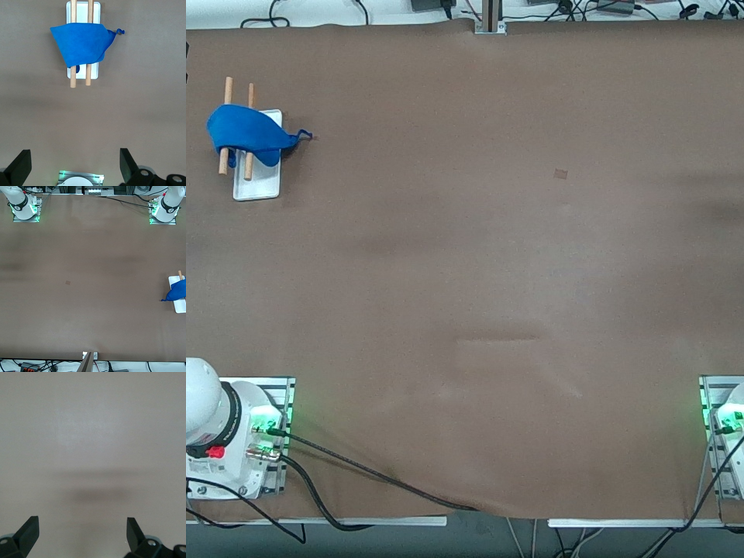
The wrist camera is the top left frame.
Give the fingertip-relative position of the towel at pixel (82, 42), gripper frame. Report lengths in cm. 0 cm right, 17 cm up and 22 cm forward
